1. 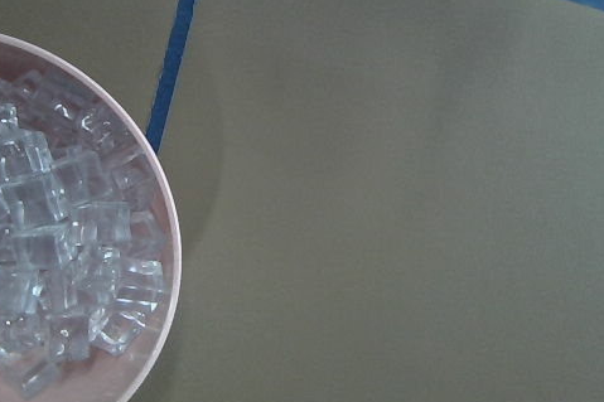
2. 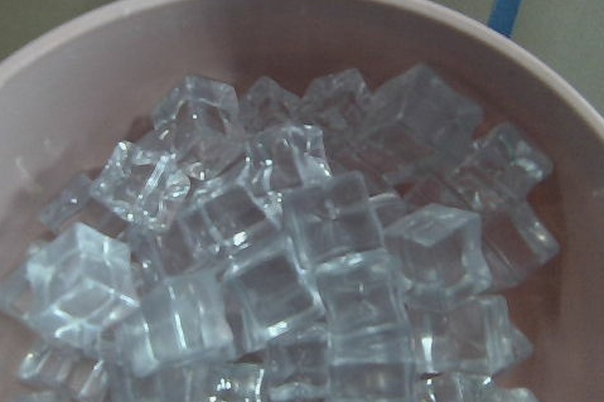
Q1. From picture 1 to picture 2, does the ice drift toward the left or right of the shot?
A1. Right

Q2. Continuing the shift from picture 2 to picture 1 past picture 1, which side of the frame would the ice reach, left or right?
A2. Left

